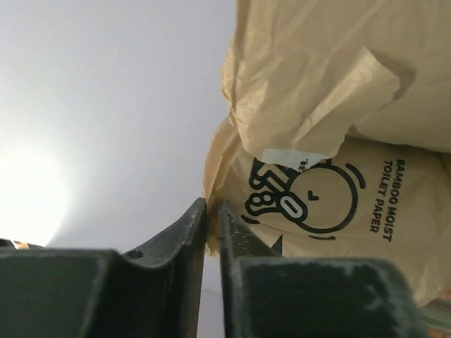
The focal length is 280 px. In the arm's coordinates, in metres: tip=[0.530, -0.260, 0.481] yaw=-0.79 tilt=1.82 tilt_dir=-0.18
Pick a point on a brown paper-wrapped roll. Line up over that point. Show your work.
Brown paper-wrapped roll: pixel (375, 201)
Where the gripper would land: (227, 205)
Offset right in the image ≈ 0.024 m
Offset up in the image ≈ -0.010 m
Image right, in the arm's axes = (cos(yaw), sin(yaw)) = (cos(-0.79), sin(-0.79)) = (0.704, -0.710)
Image up, in the arm's axes = (-sin(yaw), cos(yaw)) = (0.710, 0.704)
Move = offset right × image right + offset up × image up = 0.024 × (0.704, -0.710) + (-0.010) × (0.710, 0.704) = (0.010, -0.024) m
Goal = tip + move = (0.530, -0.260) + (0.010, -0.024) = (0.540, -0.284) m
Distance to move = √(0.010² + (-0.024)²) = 0.026 m
Lined up to begin with (within 0.02 m)? 0.026 ≥ 0.02, so no
